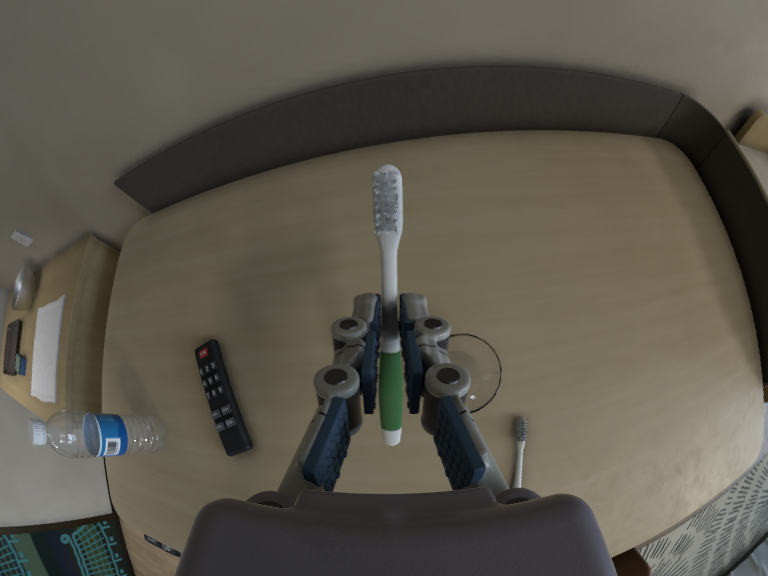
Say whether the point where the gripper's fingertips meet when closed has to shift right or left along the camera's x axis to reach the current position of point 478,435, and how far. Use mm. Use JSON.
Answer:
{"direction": "right", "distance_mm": 22}

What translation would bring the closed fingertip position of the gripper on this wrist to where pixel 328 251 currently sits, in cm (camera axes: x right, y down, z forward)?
(-7.9, -7.0, 26.4)

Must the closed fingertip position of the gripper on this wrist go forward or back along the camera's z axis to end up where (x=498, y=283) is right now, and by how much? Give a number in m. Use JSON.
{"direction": "forward", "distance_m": 0.212}

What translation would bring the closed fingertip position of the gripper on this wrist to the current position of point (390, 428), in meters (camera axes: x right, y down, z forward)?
(0.001, 0.075, 0.048)

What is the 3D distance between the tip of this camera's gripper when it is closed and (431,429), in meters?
0.05

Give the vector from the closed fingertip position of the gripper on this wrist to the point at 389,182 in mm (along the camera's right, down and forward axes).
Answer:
(-1, -63, -22)

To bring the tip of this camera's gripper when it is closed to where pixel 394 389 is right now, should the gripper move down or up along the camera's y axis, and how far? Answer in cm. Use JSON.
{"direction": "down", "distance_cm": 3.9}

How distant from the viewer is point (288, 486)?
0.06 meters

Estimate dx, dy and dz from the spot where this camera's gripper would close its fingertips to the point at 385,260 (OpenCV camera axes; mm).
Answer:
(-2, -33, -1)

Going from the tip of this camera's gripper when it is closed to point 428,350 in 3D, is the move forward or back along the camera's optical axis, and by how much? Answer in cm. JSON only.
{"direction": "back", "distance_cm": 3.2}

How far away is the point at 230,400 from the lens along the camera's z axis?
1.118 feet

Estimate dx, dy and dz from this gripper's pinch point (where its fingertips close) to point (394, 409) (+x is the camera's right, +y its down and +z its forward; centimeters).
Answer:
(0.4, 5.6, 3.8)

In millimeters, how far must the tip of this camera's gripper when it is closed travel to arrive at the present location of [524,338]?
250

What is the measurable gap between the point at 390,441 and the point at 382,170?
178mm

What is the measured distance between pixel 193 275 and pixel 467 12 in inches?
22.34

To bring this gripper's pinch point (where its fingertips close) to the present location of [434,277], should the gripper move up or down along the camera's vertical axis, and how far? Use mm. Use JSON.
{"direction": "up", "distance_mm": 33}

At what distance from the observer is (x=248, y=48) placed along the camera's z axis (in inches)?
10.85

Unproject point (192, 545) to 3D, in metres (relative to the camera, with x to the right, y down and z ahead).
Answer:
(-0.032, 0.043, 0.029)

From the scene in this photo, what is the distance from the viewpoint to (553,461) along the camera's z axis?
0.27 m
